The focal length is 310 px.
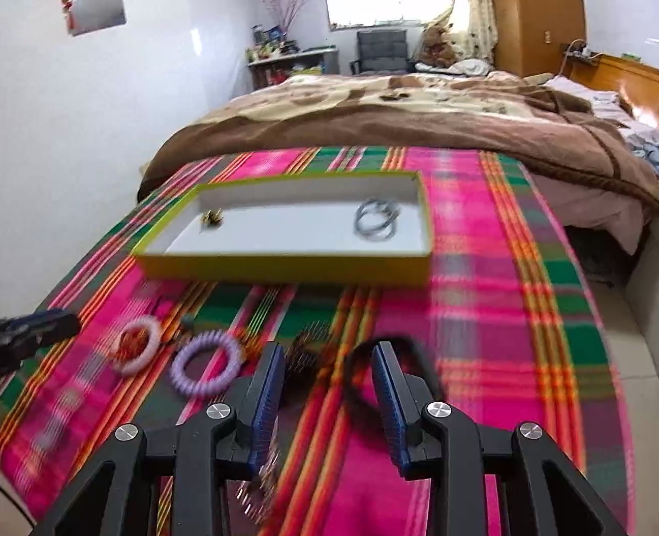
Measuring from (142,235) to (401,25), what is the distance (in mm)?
3010

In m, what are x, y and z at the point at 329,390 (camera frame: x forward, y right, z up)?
(0.179, 0.000, -0.074)

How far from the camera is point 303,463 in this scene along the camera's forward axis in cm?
14.4

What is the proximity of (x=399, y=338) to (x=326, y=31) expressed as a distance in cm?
317.6

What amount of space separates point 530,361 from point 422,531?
12.5cm

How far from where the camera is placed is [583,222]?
65.3 centimetres

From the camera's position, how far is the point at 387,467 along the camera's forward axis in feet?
0.450

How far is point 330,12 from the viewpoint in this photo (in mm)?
2256

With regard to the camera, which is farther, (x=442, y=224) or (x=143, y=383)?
(x=442, y=224)

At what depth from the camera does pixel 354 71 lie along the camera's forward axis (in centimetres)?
237.9

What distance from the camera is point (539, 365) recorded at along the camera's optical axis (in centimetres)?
16.5

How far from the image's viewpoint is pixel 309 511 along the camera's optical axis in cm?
12.2

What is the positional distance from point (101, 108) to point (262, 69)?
1.749 meters

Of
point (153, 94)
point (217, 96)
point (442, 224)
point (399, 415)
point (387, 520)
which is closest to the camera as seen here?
point (399, 415)

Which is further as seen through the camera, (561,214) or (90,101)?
(90,101)

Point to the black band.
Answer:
(422, 358)

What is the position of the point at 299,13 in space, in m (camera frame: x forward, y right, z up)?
(2.272, -0.283, 2.460)

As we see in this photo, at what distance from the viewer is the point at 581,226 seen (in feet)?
2.170
